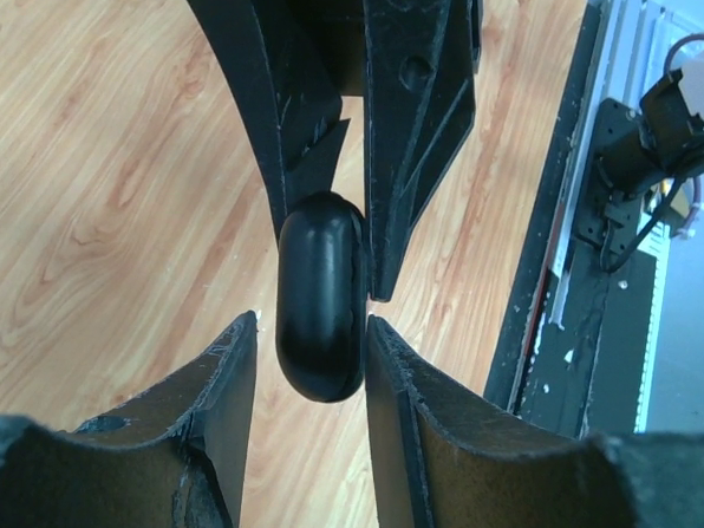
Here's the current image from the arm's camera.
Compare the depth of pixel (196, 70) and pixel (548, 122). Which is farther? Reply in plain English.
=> That's pixel (548, 122).
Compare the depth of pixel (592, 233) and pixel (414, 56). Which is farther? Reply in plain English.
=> That's pixel (592, 233).
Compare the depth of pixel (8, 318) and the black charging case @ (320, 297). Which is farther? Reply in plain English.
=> That's pixel (8, 318).
